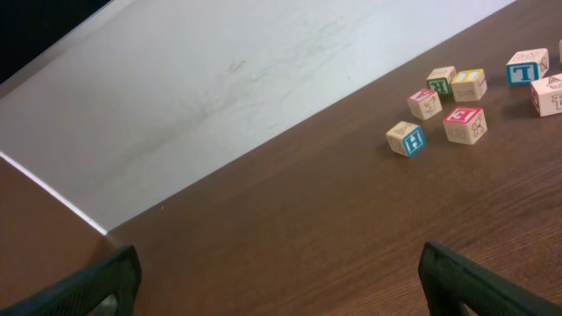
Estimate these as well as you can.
Prompt: Is the blue-lettered block at pixel <405, 135> positioned less than 210 mm from the arm's fingertips?
Response: No.

Prompt: Lateral offset, tool tip to the bird block at pixel <465, 125> in millimeters? Positive means right.
Response: 201

Prompt: Before grasping the pale block at pixel <424, 102>, should you move the gripper right?
Response: Yes.

Prompt: Estimate how much forward motion is left before the fingertips draw even with the bird block at pixel <465, 125>. (in millimeters)
Response: 223

Prompt: Advance the TCP 160 mm along its approach direction: would it remain short of the pale block at pixel <424, 102>?
Response: Yes.

